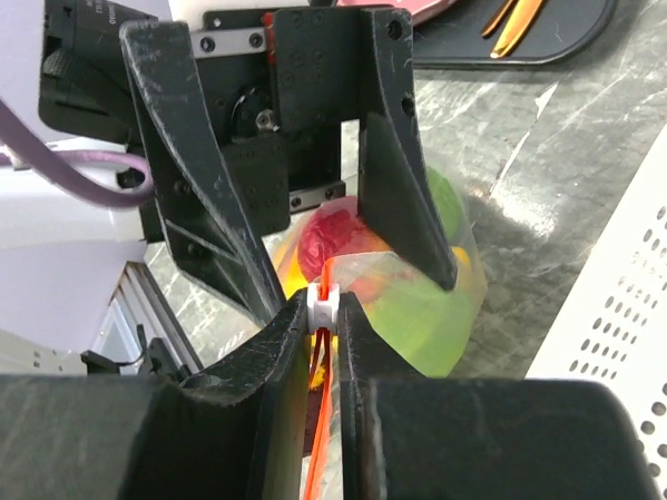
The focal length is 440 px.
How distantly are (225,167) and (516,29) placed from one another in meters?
0.290

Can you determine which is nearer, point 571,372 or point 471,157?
point 571,372

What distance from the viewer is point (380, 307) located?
0.214 m

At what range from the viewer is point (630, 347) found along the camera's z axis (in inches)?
9.20

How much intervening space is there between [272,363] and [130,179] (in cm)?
22.0

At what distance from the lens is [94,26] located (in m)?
0.205

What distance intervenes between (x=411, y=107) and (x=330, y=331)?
4.21 inches

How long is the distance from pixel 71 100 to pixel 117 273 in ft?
2.025

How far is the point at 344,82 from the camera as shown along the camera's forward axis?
0.196m

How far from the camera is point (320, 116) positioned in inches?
7.78

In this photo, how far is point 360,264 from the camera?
20.9 centimetres

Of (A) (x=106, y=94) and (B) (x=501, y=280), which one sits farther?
(B) (x=501, y=280)

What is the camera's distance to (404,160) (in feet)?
0.600

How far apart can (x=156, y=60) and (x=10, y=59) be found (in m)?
0.565

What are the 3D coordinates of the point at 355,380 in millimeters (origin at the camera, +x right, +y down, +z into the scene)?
(4, 22, 75)

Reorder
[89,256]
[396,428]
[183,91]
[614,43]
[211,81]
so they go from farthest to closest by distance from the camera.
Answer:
[89,256] > [614,43] > [211,81] > [183,91] > [396,428]

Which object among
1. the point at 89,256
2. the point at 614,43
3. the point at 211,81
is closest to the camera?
the point at 211,81

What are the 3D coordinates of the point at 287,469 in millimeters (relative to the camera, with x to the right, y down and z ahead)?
(-9, 45, 89)

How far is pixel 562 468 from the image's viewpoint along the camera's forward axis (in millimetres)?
30

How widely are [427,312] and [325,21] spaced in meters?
0.144

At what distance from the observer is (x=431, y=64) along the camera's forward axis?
1.238ft

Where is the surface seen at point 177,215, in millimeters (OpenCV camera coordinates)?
(-65, -14, 183)

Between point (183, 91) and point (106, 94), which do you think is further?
point (106, 94)
